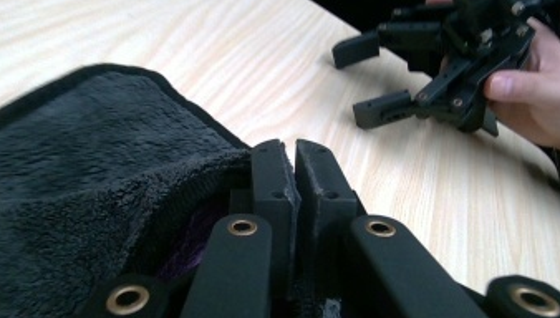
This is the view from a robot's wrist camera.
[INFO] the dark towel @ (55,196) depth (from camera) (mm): 134
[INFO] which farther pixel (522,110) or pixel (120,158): pixel (522,110)
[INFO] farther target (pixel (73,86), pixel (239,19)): pixel (239,19)
